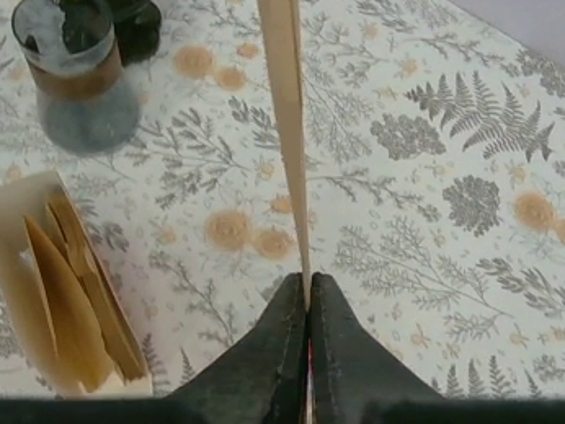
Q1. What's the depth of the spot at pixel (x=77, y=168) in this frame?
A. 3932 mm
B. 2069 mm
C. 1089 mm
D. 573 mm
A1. D. 573 mm

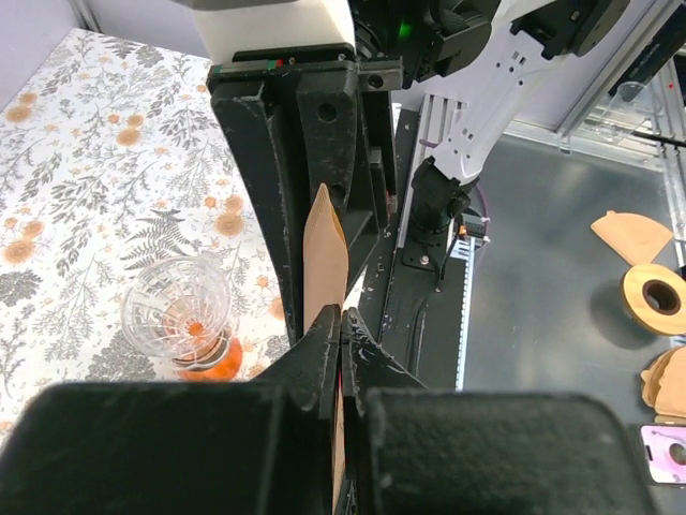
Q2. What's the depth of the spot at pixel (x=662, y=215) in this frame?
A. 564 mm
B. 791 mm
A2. B. 791 mm

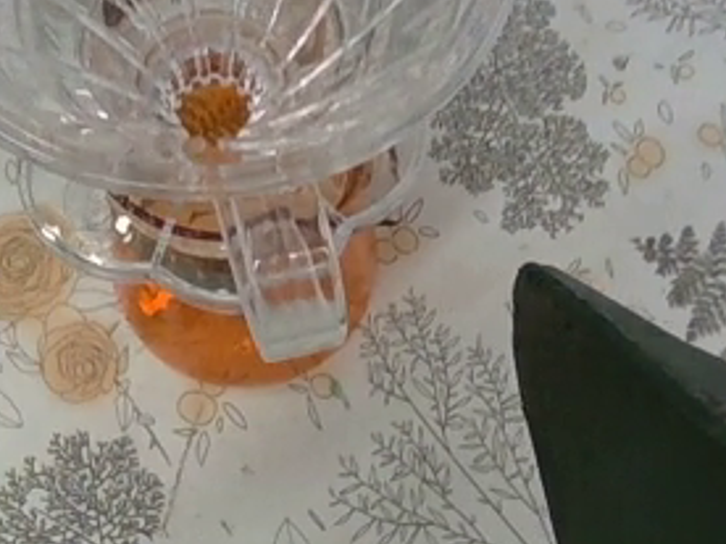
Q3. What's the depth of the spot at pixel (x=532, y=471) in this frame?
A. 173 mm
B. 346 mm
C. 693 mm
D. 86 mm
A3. B. 346 mm

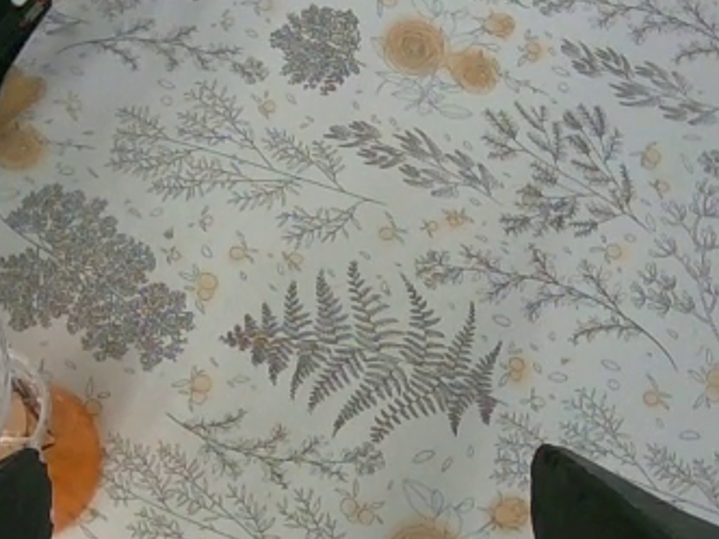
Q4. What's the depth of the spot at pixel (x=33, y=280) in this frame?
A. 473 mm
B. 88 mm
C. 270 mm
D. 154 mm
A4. A. 473 mm

